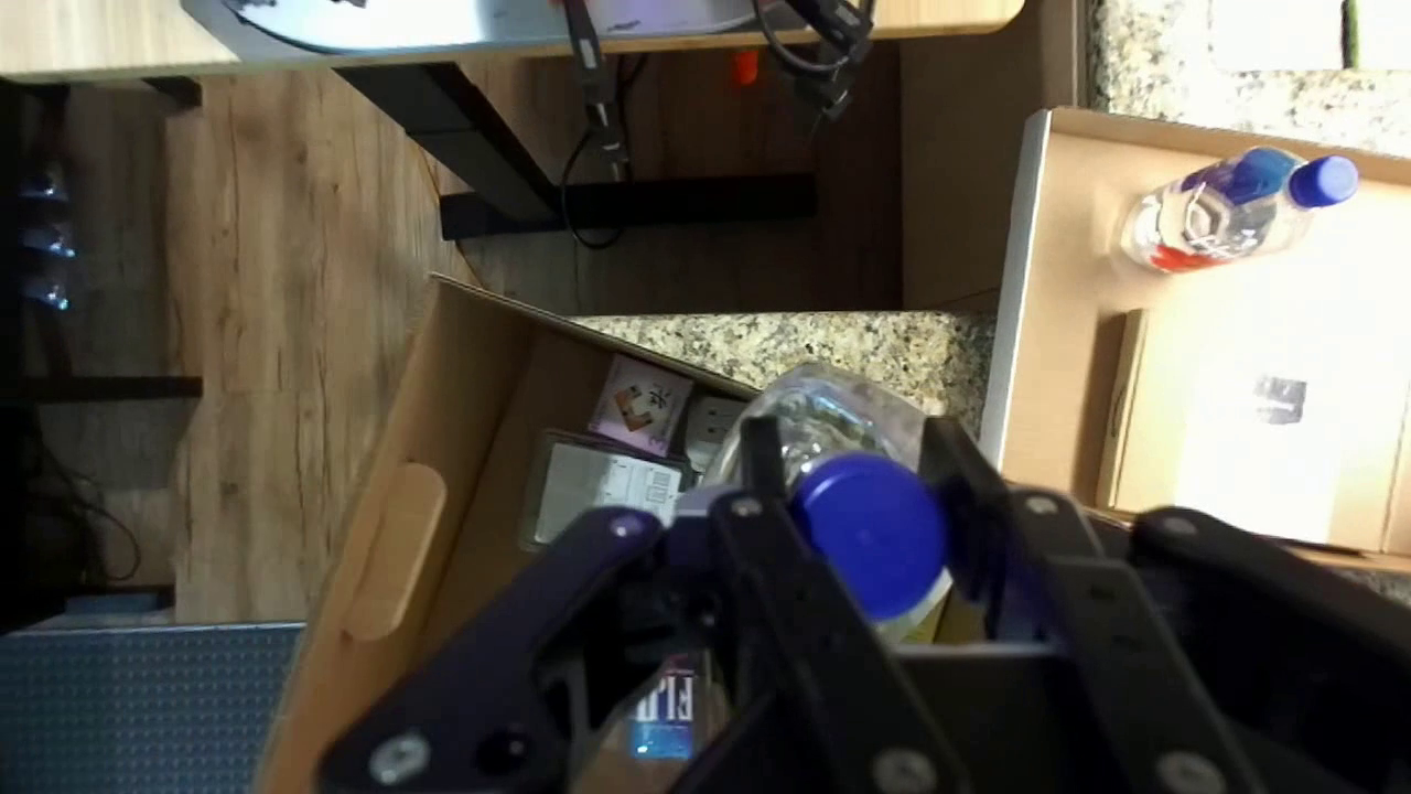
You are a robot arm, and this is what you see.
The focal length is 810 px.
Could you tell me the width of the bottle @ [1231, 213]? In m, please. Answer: About 0.071m
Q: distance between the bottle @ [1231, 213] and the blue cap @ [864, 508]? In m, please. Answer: About 0.547m
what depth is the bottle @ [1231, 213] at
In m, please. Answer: About 0.556m
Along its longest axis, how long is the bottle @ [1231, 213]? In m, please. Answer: About 0.182m
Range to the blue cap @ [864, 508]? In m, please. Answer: About 0.146m
